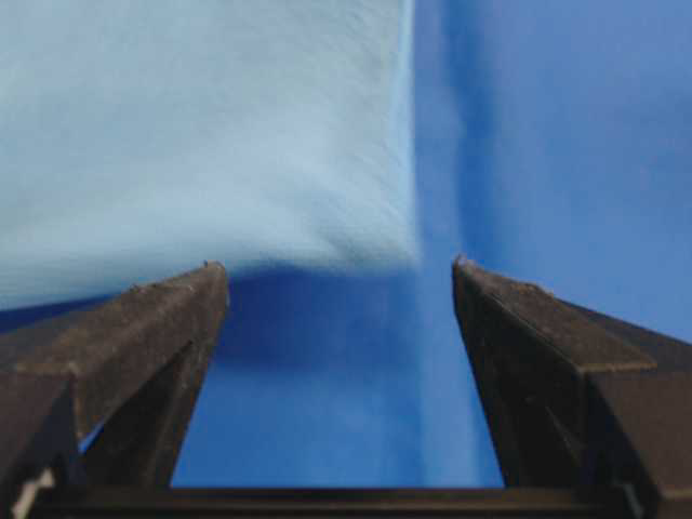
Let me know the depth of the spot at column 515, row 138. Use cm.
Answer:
23.5
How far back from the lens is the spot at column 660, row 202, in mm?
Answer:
231
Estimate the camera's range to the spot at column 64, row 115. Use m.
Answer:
0.233
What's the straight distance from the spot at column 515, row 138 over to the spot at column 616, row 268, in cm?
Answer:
5.5
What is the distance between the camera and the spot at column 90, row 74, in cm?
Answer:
23.7
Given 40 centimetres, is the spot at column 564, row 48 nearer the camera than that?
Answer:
Yep.
